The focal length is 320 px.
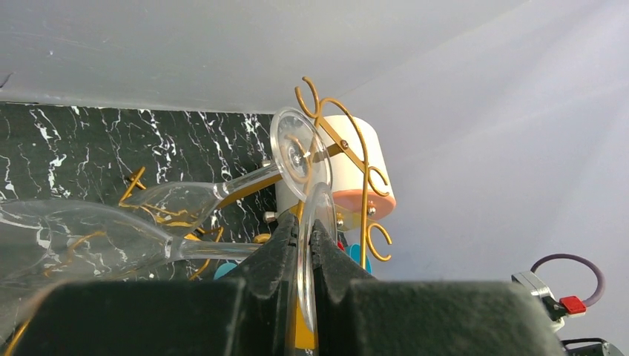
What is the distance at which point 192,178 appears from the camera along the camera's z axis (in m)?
0.564

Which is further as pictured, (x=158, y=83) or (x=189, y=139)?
(x=189, y=139)

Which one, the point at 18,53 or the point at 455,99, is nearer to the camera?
the point at 18,53

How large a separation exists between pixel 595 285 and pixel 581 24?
0.572 meters

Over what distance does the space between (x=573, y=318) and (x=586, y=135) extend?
1.423 ft

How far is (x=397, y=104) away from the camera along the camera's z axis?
2.898 feet

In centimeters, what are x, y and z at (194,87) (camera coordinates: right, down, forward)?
(-19.4, -15.9, 54.4)

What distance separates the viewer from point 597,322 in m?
0.737

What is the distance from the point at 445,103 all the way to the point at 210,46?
0.622 meters

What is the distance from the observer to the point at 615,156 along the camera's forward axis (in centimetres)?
67.6

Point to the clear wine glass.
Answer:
[89,233]

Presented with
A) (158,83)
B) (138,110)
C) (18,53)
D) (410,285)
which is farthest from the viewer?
(138,110)

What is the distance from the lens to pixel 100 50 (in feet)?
1.212

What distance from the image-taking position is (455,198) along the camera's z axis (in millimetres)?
846

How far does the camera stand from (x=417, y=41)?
73.5 cm

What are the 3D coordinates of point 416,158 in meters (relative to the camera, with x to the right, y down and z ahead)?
(0.296, -0.063, 0.879)

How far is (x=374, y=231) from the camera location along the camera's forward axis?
3.167 ft

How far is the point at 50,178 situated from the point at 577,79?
3.189 ft
